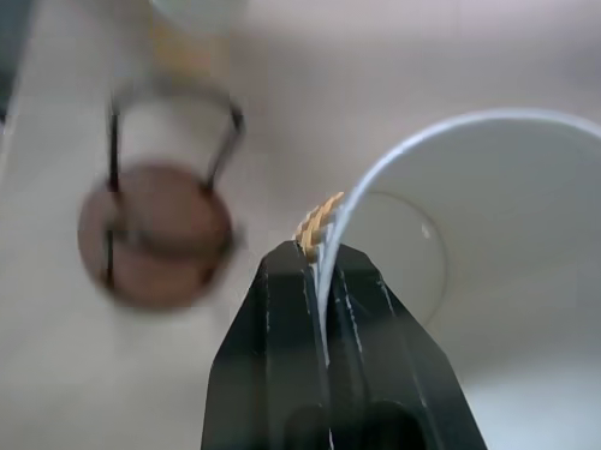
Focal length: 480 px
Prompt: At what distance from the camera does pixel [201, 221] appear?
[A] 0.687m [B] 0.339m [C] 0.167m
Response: B

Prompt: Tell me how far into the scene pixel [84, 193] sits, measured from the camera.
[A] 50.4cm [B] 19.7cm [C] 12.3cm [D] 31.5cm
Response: D

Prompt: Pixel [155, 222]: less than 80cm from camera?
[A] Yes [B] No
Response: A

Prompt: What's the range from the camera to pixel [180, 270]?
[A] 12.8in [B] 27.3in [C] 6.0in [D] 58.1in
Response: A

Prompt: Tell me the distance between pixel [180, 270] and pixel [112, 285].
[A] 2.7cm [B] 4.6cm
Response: B

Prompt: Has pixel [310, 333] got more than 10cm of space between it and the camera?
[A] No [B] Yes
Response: A

